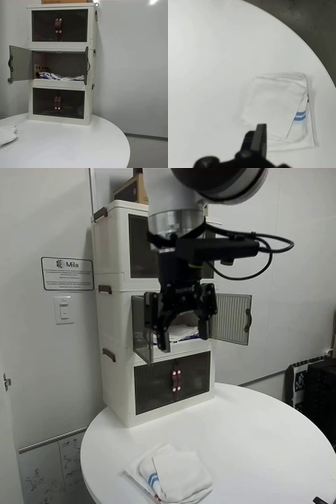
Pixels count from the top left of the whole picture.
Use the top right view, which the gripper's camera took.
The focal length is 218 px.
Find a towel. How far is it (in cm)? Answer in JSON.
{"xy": [275, 102], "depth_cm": 62.7}
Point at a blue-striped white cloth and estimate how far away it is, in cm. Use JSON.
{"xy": [300, 116], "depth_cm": 63.4}
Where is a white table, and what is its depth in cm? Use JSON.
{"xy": [168, 104], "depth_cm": 68.5}
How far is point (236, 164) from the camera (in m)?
0.113
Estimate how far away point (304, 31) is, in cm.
127.8
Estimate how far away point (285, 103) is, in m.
0.620
